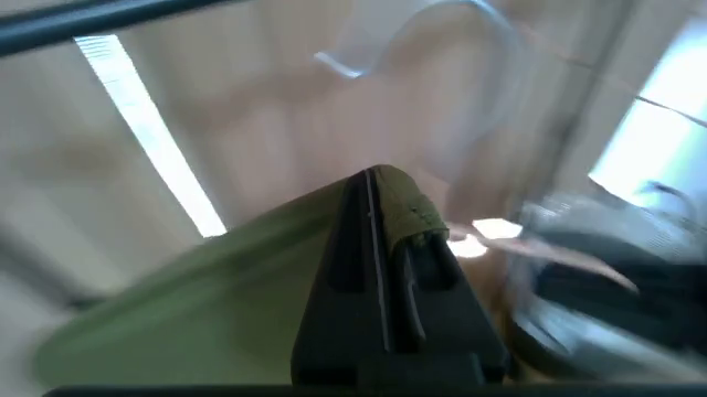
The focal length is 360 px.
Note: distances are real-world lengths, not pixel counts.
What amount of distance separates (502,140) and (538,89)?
0.482 ft

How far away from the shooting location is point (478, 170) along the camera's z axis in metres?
0.99

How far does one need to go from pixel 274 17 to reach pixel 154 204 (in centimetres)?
43.8

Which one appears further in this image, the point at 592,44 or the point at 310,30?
the point at 592,44

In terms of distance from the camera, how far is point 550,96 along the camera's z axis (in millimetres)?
886

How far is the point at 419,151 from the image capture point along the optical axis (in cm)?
86.2

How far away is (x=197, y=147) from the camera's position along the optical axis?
639 millimetres

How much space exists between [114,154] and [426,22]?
1.979 ft

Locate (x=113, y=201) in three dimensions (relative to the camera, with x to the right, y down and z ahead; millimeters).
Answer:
(-454, 7, 679)

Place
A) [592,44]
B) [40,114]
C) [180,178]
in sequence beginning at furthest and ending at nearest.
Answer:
1. [592,44]
2. [180,178]
3. [40,114]

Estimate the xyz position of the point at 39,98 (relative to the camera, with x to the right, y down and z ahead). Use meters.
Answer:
(-0.462, -0.147, 0.526)

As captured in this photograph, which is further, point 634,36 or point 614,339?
point 634,36

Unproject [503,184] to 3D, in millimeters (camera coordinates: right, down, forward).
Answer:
(467, -40, 1083)

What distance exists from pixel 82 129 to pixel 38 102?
67 mm

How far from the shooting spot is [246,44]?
0.56 m

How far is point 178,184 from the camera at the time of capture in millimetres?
676

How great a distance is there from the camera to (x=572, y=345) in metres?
0.74

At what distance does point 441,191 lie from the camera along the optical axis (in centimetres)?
99.2

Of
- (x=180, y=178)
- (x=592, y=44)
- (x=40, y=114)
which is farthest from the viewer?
(x=592, y=44)

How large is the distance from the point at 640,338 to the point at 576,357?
17.2cm

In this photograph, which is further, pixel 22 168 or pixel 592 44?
pixel 592 44

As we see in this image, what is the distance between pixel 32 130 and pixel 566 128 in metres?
1.18

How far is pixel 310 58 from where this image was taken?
619 mm
